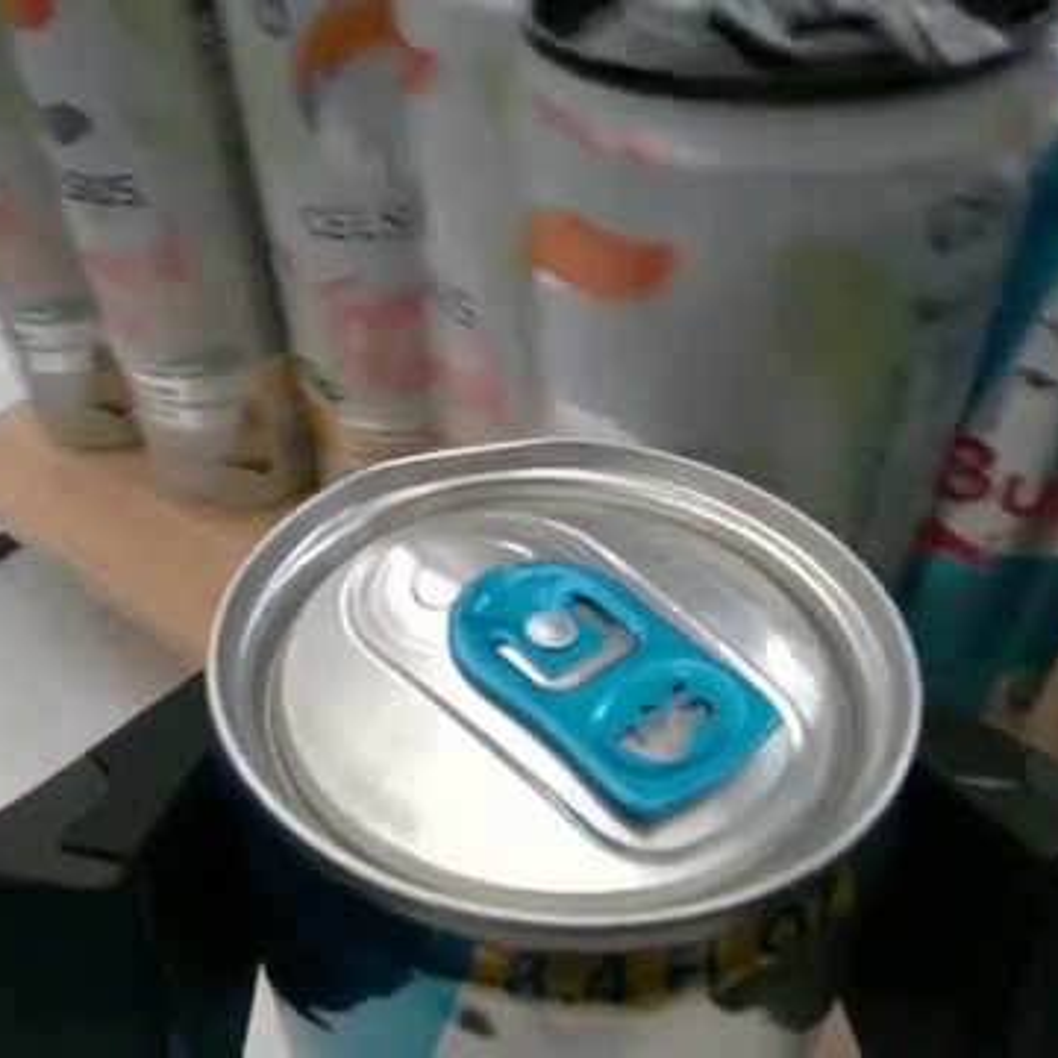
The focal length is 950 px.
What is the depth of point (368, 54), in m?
0.166
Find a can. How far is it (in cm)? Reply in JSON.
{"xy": [539, 615], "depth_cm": 7.1}
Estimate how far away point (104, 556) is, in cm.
27.1
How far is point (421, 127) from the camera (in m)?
0.146
